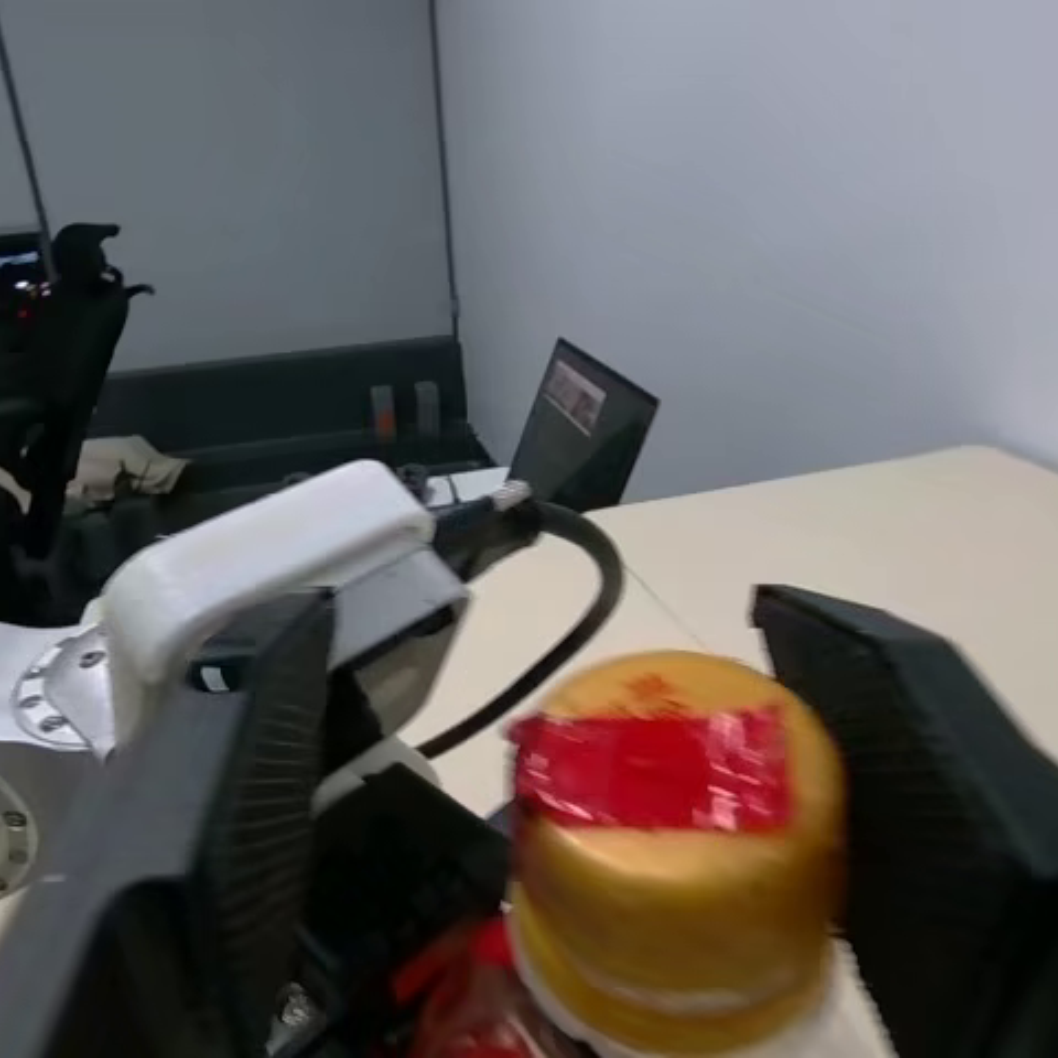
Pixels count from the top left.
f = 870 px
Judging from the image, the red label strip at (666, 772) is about 25mm long.
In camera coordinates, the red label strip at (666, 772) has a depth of 79mm.
